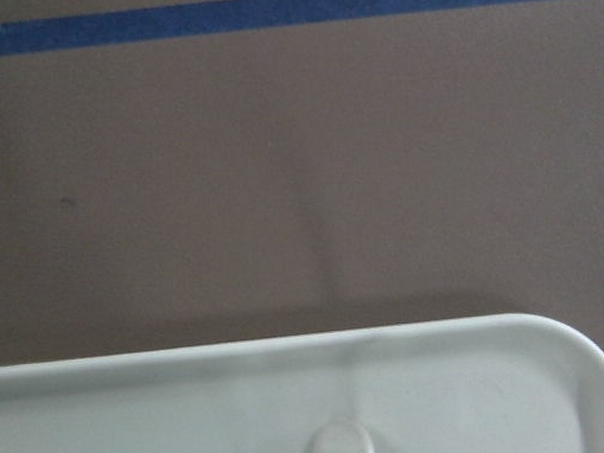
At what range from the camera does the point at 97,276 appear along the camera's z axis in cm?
16.2

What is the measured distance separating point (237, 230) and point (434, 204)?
0.060 meters

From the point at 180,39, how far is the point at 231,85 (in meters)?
0.021

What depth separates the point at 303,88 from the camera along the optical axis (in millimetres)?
168

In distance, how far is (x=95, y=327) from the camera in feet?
0.526

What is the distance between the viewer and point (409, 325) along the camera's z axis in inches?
6.21

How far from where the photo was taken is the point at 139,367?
0.505 feet

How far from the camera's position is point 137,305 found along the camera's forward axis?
0.161 meters

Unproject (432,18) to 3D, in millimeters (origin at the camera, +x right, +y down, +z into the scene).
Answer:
(40, -64, 172)

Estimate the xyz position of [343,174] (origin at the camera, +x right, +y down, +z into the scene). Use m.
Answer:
(0.012, -0.016, 0.167)

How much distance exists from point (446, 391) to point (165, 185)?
0.103 m

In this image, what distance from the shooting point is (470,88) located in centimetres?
17.0

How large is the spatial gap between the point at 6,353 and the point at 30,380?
0.50 inches

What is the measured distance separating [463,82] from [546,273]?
63 millimetres

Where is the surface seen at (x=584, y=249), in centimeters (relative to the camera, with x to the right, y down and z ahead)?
(8.6, 0.7, 16.7)

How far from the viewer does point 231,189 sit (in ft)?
0.542

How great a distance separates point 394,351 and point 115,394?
8.1 cm

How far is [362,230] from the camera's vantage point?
0.165 metres
